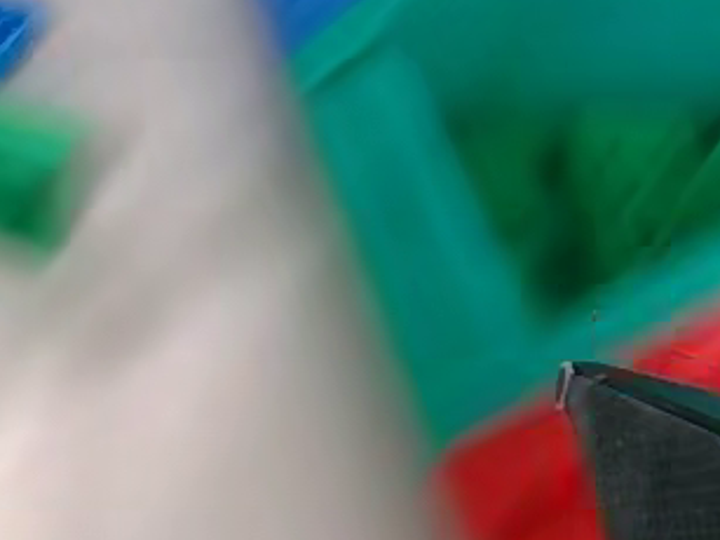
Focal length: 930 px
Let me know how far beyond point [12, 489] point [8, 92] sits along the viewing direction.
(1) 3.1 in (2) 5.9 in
1
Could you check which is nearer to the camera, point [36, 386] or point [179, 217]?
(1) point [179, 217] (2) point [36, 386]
2
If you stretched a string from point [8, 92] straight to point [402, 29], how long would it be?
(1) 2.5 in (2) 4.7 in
2
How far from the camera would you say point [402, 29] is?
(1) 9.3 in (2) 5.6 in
1
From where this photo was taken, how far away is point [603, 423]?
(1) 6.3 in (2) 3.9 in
2
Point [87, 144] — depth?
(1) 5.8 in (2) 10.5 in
2
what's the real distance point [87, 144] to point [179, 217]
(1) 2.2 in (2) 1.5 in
2
